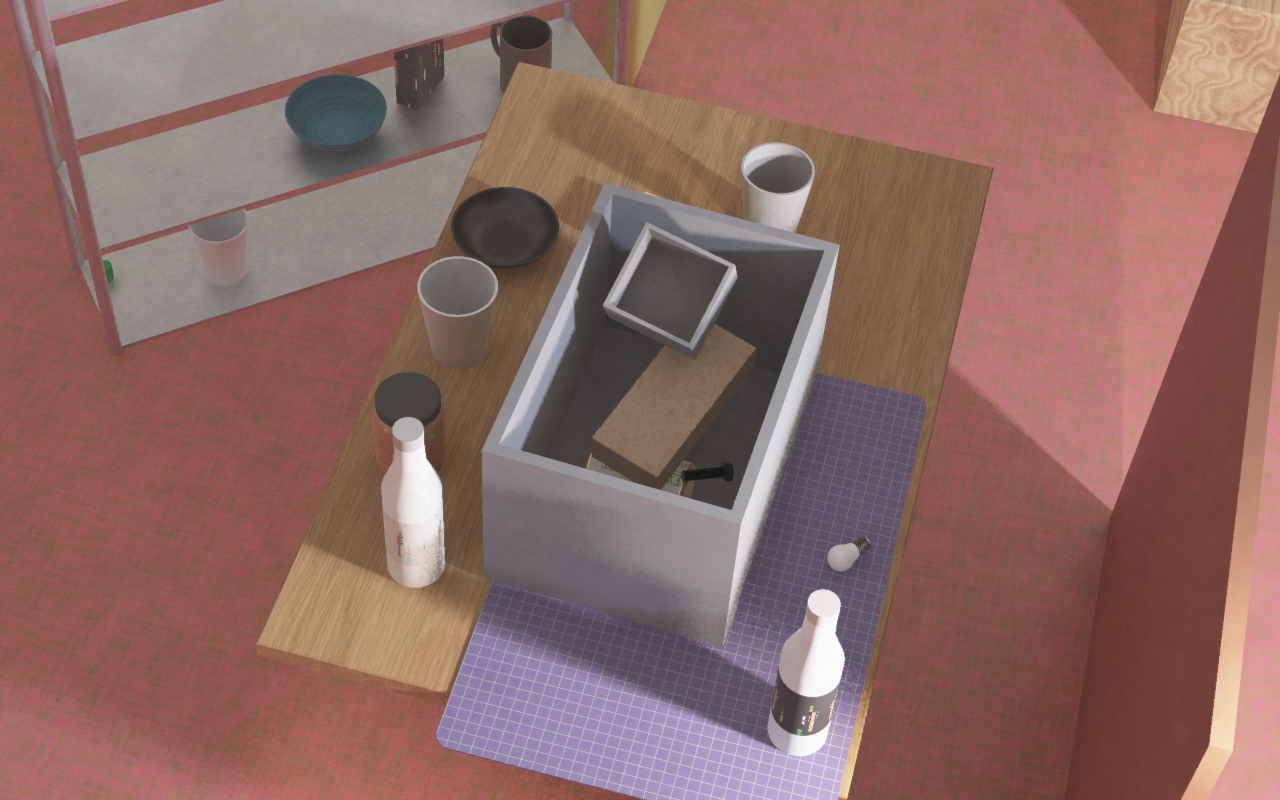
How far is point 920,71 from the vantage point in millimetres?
3693

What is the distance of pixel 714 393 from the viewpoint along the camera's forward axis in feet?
7.308

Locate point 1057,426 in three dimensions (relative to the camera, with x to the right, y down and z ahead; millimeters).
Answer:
(630, 40, 3221)

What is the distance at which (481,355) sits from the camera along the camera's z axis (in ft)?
7.875

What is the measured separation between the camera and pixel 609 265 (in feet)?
7.752

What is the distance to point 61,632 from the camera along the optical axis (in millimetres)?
2914

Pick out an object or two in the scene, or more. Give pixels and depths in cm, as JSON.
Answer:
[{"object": "bin", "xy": [670, 290], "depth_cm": 225.9}, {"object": "jar", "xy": [413, 403], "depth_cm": 223.3}]

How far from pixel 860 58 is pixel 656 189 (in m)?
1.221

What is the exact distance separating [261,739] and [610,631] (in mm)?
817

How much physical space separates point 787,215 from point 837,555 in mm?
449

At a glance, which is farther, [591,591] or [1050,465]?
[1050,465]

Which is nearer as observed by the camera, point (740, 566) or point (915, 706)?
point (740, 566)

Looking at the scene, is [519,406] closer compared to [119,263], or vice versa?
[519,406]

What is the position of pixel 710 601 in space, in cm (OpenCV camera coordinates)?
(7.0, 20.1, 213.1)

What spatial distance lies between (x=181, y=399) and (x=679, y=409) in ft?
3.928

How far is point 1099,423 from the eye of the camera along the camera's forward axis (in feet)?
10.592

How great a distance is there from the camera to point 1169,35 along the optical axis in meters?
3.708

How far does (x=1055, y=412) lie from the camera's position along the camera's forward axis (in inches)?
127.47
